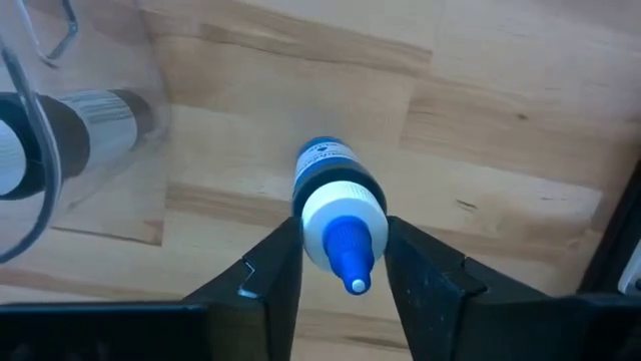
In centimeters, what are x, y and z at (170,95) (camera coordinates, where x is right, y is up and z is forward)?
(-8.1, 4.6, 17.7)

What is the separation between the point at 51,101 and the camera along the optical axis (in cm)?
11.1

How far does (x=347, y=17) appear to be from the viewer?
6.73 inches

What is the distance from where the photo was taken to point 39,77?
0.560 feet

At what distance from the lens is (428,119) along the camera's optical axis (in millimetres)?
188

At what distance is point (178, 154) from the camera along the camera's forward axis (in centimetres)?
18.6

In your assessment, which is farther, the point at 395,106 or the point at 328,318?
the point at 328,318

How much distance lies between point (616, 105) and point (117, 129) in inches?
10.79

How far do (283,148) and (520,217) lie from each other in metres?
0.157

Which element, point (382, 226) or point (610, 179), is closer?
point (382, 226)

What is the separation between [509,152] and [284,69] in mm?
142

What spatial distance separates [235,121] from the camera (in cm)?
18.3

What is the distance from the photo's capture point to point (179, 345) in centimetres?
3.5

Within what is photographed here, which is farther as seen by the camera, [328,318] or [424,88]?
[328,318]

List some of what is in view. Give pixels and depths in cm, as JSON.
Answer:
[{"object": "blue food coloring bottle", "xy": [336, 205], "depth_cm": 9.5}]

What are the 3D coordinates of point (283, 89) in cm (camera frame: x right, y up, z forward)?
(-1.9, 4.9, 17.9)

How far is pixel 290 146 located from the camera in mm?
188

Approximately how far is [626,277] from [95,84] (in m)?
0.332
